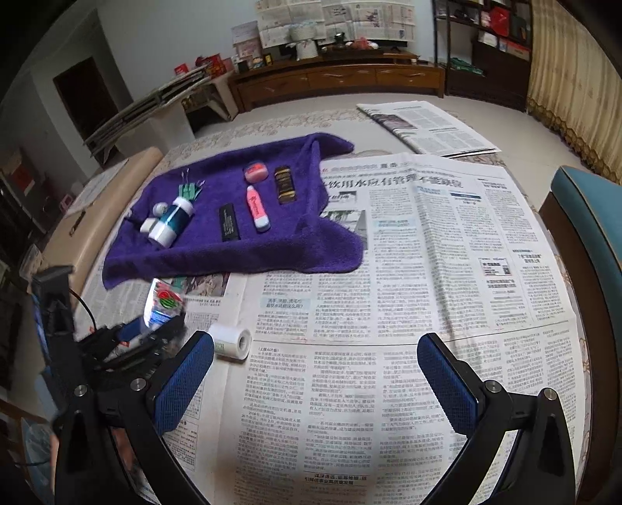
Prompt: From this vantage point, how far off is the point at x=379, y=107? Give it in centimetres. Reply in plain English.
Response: The camera sees the point at x=379, y=107 at a depth of 44.7 cm.

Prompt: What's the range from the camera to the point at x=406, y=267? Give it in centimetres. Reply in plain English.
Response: The distance between the camera and the point at x=406, y=267 comes out to 22.2 cm.

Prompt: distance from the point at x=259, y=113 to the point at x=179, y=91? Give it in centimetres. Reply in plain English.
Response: The 3D distance between the point at x=259, y=113 and the point at x=179, y=91 comes to 79.5 cm.

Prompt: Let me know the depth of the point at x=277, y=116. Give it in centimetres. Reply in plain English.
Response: The photo places the point at x=277, y=116 at a depth of 156.4 cm.

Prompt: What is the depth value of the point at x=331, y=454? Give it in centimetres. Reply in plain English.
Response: Measured from the camera, the point at x=331, y=454 is 14.3 cm away.

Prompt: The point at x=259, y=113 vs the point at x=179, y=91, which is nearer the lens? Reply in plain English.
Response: The nearer to the camera, of the point at x=259, y=113 and the point at x=179, y=91, is the point at x=179, y=91.

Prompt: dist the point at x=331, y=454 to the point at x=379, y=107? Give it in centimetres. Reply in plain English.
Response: The direct distance between the point at x=331, y=454 and the point at x=379, y=107 works out to 60.5 cm.

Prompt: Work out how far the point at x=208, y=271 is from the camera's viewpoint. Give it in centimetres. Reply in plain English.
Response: From the look of it, the point at x=208, y=271 is 25.2 cm from the camera.

